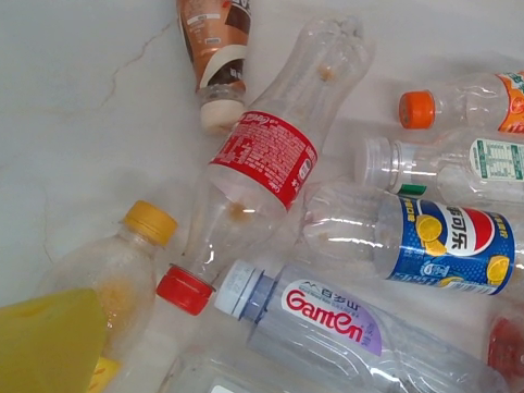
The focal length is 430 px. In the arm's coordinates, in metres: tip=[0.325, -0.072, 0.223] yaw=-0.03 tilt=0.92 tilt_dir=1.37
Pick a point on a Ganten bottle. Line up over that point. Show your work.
Ganten bottle: at (340, 319)
Where the gripper would land: (252, 340)
Error right in the picture ~ 0.048 m
Error up in the picture ~ 0.009 m
Picture right, in the arm's axes = (cos(yaw), sin(yaw)) = (cos(-0.03), sin(-0.03)) = (1.000, -0.030)
Picture up, in the arm's axes = (-sin(yaw), cos(yaw)) = (0.030, 1.000)
Move = error right * picture right + error up * picture up = 0.048 * (1.000, -0.030) + 0.009 * (0.030, 1.000) = (0.048, 0.008) m
Target = tip + move = (0.325, -0.072) + (0.048, 0.008) = (0.373, -0.064) m
Distance to move = sqrt(0.048**2 + 0.008**2) = 0.049 m
Lined up before moving (within 0.02 m)? 0.049 >= 0.02, so no
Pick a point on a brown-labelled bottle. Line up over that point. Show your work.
Brown-labelled bottle: at (212, 10)
Where the gripper would land: (252, 340)
Error right in the picture ~ -0.042 m
Error up in the picture ~ 0.222 m
Picture right, in the arm's axes = (cos(yaw), sin(yaw)) = (cos(-0.03), sin(-0.03)) = (1.000, -0.030)
Picture up, in the arm's axes = (-sin(yaw), cos(yaw)) = (0.030, 1.000)
Move = error right * picture right + error up * picture up = -0.042 * (1.000, -0.030) + 0.222 * (0.030, 1.000) = (-0.035, 0.223) m
Target = tip + move = (0.325, -0.072) + (-0.035, 0.223) = (0.290, 0.151) m
Distance to move = sqrt((-0.035)**2 + 0.223**2) = 0.226 m
Lined up before moving (within 0.02 m)? 0.226 >= 0.02, so no
